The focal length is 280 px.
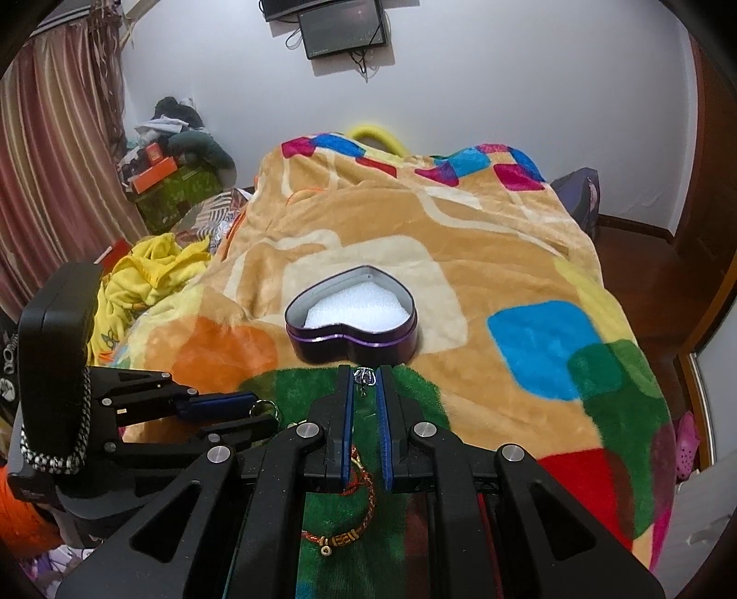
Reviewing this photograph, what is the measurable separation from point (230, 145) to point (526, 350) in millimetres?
1885

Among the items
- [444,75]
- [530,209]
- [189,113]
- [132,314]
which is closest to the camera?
[530,209]

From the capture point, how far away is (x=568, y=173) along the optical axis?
3.595 feet

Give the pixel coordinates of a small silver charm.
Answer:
[365, 377]

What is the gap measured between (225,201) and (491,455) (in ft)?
3.973

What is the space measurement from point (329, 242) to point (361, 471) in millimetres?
261

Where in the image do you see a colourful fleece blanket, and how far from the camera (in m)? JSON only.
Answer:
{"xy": [507, 258], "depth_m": 0.270}

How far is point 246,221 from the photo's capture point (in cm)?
60.4

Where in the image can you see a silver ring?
(265,408)

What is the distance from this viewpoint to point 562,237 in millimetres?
407

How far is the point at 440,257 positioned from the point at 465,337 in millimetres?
113

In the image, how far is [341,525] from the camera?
4.77 inches

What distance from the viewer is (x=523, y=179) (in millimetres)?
541

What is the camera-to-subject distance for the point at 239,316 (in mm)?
245

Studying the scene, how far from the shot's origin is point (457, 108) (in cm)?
106.7

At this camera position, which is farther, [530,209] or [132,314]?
[132,314]

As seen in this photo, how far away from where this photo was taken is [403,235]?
0.316m

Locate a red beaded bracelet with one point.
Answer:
(364,489)

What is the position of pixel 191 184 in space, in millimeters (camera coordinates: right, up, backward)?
(-1006, 717, -1384)

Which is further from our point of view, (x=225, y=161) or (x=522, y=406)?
(x=225, y=161)

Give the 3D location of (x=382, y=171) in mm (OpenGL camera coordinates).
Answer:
(51, 295, -580)

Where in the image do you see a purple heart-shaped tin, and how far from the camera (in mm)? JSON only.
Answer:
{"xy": [355, 346], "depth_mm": 196}
